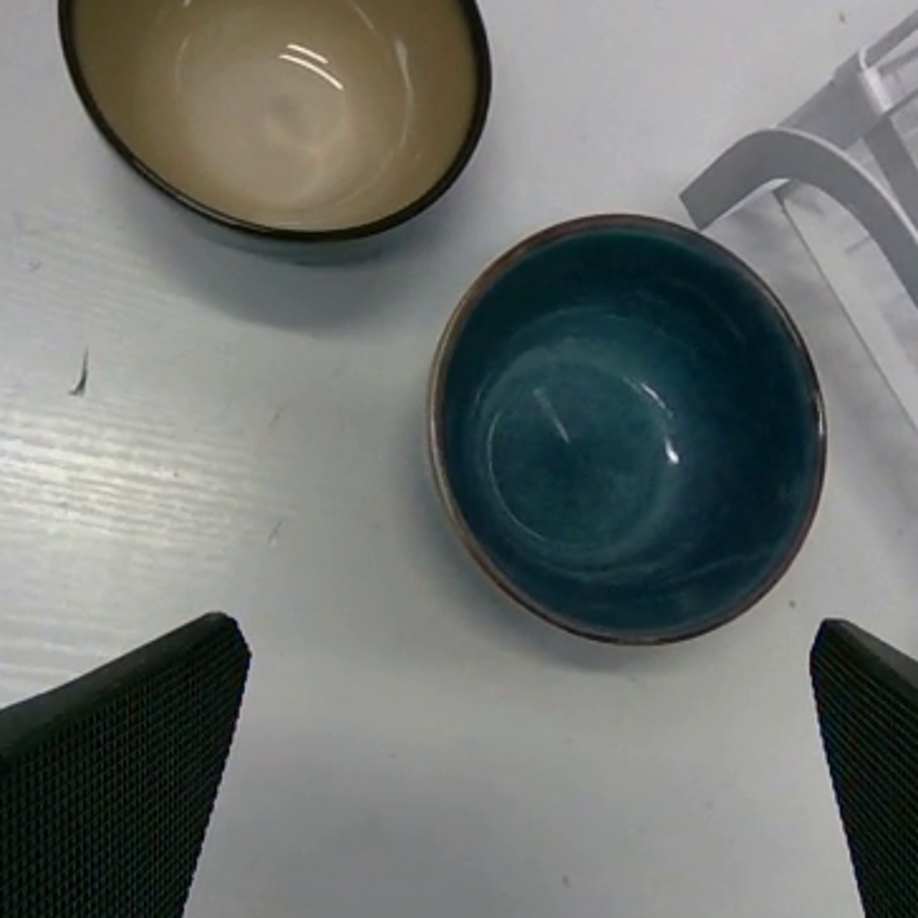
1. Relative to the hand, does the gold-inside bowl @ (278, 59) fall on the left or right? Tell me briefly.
Should be left.
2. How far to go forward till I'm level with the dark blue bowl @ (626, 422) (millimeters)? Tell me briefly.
189 mm forward.
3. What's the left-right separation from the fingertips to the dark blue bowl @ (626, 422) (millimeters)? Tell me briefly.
Something like 27 mm right.
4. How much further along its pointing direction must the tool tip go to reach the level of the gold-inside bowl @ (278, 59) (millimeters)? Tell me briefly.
257 mm in the pointing direction.
